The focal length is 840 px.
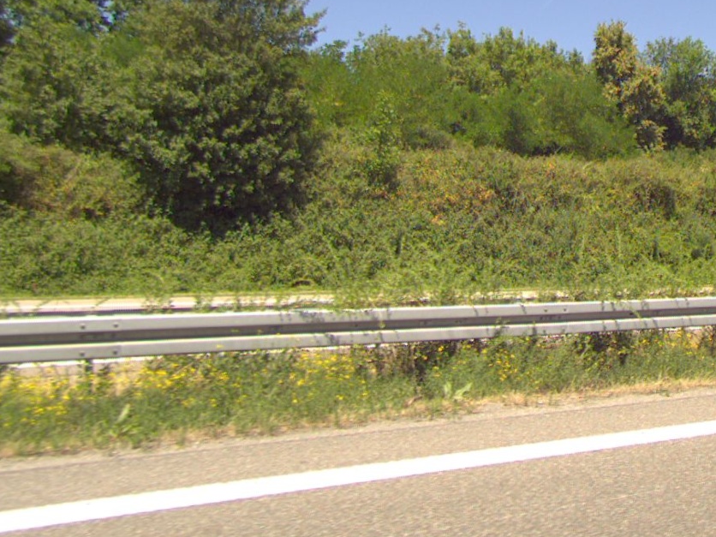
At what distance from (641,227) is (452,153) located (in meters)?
8.63

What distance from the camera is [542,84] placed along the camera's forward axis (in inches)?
1594

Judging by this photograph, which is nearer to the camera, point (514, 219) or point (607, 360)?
point (607, 360)

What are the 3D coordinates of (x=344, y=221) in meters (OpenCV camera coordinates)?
(-0.40, -1.62, 30.96)

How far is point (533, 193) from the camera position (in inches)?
1381

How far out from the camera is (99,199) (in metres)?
29.8

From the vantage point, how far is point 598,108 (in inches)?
1718

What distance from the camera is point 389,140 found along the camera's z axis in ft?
109

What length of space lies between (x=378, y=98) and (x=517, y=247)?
29.7 ft

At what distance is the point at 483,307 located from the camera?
7.94 metres

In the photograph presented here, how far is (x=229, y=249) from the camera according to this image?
2932 cm

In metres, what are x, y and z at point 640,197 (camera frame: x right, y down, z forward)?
(12.93, -3.11, 37.25)

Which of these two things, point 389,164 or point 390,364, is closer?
point 390,364

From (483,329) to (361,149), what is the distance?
85.6ft

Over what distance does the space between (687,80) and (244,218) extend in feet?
127

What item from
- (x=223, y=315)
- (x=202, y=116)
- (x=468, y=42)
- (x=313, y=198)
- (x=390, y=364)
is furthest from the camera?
(x=468, y=42)

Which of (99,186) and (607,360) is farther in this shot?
(99,186)

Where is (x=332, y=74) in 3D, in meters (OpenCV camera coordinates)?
(-1.08, -8.74, 40.00)

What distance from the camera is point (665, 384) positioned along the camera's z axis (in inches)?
293

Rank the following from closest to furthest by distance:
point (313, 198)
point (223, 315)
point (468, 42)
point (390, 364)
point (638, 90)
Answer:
1. point (223, 315)
2. point (390, 364)
3. point (313, 198)
4. point (638, 90)
5. point (468, 42)

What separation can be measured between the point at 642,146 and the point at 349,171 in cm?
2140

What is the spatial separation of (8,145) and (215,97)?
6236 millimetres

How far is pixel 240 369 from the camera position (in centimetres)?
711
